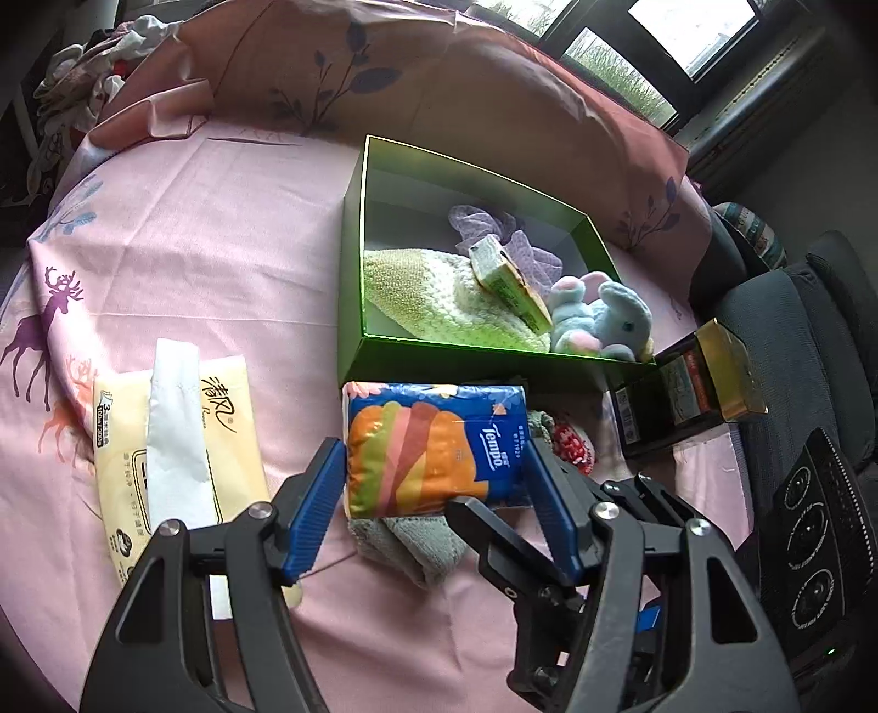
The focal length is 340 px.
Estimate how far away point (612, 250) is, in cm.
52.3
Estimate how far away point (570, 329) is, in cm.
26.0
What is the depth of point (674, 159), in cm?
43.7
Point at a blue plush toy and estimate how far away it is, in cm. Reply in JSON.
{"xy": [611, 325], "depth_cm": 25.5}
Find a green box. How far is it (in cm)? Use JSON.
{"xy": [404, 189], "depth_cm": 29.3}
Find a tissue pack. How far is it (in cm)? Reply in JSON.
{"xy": [422, 444], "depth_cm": 11.4}
